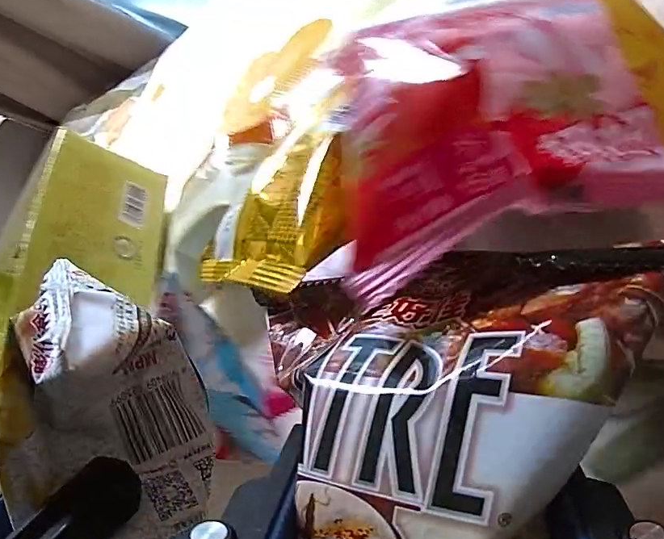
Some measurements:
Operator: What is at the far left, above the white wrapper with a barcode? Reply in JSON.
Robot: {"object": "yellow-green box"}
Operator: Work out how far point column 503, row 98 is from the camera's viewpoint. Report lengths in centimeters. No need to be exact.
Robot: 10 centimeters
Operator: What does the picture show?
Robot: A robot gripper's close-up view of a jumble of shiny food packages in several colors, with a yellow-green box at the left.
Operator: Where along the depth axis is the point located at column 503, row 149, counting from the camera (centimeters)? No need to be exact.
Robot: 10 centimeters
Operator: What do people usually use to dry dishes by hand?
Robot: A dish towel
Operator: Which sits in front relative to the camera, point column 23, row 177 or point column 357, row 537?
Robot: point column 357, row 537
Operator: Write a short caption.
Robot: Colorful packaged foods piled together in bright light.
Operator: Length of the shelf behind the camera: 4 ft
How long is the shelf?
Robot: 4 ft
